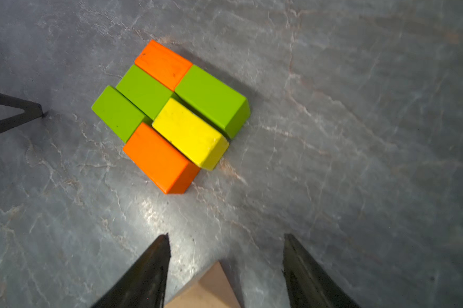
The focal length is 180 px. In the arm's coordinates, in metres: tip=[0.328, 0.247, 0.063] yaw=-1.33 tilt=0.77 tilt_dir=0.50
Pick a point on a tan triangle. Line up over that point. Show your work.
Tan triangle: at (207, 292)
Spot straight below the gripper: (239, 231)
Error right in the image ≈ -0.015 m
Error up in the image ≈ -0.028 m
Image right, in the arm's axes = (cos(yaw), sin(yaw)) = (cos(-1.33), sin(-1.33)) = (0.238, -0.971)
Image up, in the arm's axes = (-sin(yaw), cos(yaw)) = (0.971, 0.238)
Move = error right · image right + error up · image up = -0.015 · (0.238, -0.971) + (-0.028) · (0.971, 0.238) = (-0.031, 0.008) m
Goal = tip + move = (0.328, 0.247) + (-0.031, 0.008) = (0.297, 0.255) m
Length of the move = √((-0.031)² + 0.008²) = 0.032 m
Lined up already (within 0.02 m)? 0.032 ≥ 0.02, so no
